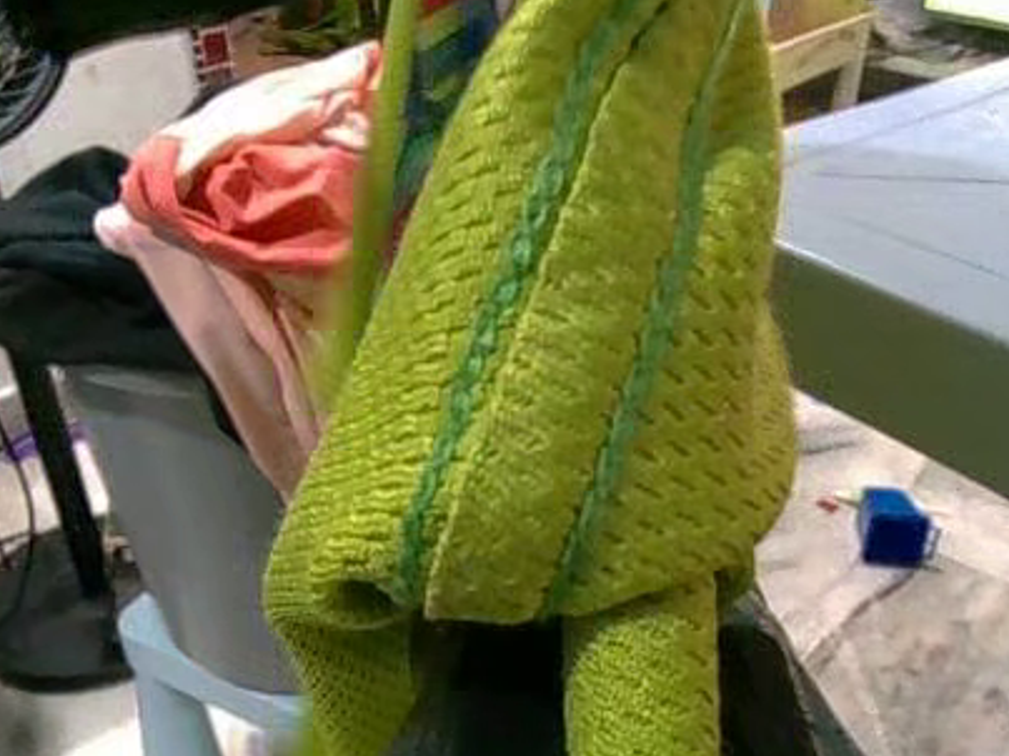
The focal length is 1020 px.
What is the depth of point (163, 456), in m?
0.623
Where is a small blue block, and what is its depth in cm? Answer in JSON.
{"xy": [895, 529], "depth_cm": 131.5}
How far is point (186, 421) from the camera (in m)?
0.590
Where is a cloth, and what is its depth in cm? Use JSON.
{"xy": [559, 429], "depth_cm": 6.0}
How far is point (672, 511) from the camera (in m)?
0.061
